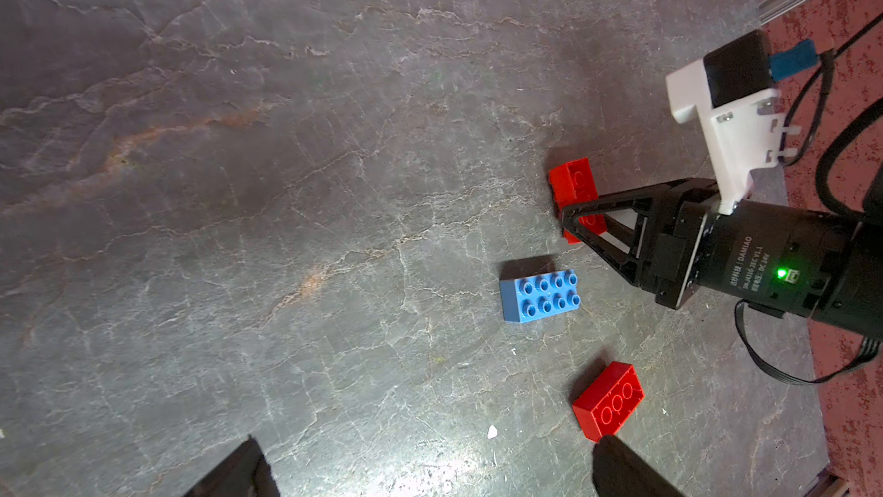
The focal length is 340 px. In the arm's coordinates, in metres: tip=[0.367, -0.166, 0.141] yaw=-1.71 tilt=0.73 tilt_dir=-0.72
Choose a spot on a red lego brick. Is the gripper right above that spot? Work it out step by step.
Red lego brick: at (607, 404)
Where the gripper would land: (340, 375)
Gap right in the image ~ 0.220 m
Gap up in the image ~ -0.038 m
Image right, in the arm's axes = (cos(yaw), sin(yaw)) = (cos(-1.71), sin(-1.71)) = (-0.139, -0.990)
Image up, in the arm's axes = (-sin(yaw), cos(yaw)) = (0.990, -0.139)
Move = gap right * image right + gap up * image up = 0.220 * (-0.139, -0.990) + (-0.038) * (0.990, -0.139) = (-0.068, -0.213) m
Goal = tip + move = (0.367, -0.166) + (-0.068, -0.213) = (0.299, -0.379) m
Distance to move = sqrt((-0.068)**2 + (-0.213)**2) = 0.224 m
Lined up (within 0.02 m)? 0.224 >= 0.02, so no
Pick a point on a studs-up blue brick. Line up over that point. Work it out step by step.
Studs-up blue brick: at (537, 296)
Where the gripper would land: (340, 375)
Gap right in the image ~ 0.146 m
Gap up in the image ~ 0.047 m
Image right, in the arm's axes = (cos(yaw), sin(yaw)) = (cos(-1.71), sin(-1.71)) = (-0.139, -0.990)
Image up, in the arm's axes = (-sin(yaw), cos(yaw)) = (0.990, -0.139)
Move = gap right * image right + gap up * image up = 0.146 * (-0.139, -0.990) + 0.047 * (0.990, -0.139) = (0.026, -0.151) m
Goal = tip + move = (0.367, -0.166) + (0.026, -0.151) = (0.393, -0.317) m
Distance to move = sqrt(0.026**2 + (-0.151)**2) = 0.153 m
Lined up to begin with (within 0.02 m)? 0.153 >= 0.02, so no
